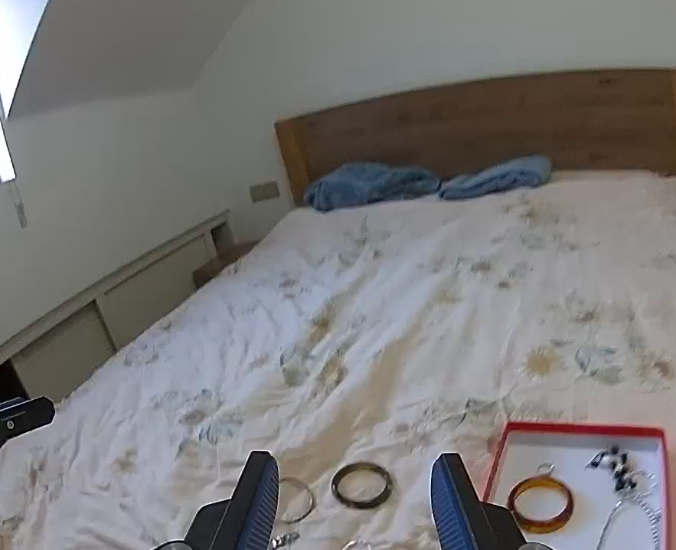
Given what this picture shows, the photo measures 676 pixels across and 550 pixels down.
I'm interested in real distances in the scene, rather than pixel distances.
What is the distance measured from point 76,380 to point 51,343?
189mm

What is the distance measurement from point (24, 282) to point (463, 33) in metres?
1.947

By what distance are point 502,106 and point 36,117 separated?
5.972 feet

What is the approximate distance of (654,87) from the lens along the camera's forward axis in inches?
57.29

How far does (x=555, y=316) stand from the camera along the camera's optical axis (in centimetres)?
82.5

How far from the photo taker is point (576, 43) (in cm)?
157.0

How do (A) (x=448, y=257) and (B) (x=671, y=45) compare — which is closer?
(A) (x=448, y=257)

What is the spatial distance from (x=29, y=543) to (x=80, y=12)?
61.11 inches

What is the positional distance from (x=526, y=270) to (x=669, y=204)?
0.673m

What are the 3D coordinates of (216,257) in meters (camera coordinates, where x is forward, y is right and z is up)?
(2.444, -0.640, 0.100)

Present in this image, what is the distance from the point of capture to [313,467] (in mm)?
606

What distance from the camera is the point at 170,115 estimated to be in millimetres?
2167

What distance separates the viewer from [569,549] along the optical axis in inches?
14.91

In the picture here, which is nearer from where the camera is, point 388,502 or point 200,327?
point 388,502

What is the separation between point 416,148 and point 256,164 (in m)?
0.858

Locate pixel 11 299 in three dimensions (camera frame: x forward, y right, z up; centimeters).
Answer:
(138.3, -115.2, -4.3)

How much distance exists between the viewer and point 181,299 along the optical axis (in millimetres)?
2196

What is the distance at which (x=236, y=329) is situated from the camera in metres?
1.158

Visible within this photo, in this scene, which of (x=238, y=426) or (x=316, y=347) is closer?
(x=238, y=426)

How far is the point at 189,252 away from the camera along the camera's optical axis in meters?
2.267

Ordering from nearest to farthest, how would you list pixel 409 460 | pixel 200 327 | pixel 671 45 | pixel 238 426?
pixel 409 460 → pixel 238 426 → pixel 200 327 → pixel 671 45

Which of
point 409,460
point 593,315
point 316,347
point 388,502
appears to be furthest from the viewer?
point 316,347

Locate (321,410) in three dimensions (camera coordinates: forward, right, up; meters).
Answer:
(0.695, -0.026, -0.203)
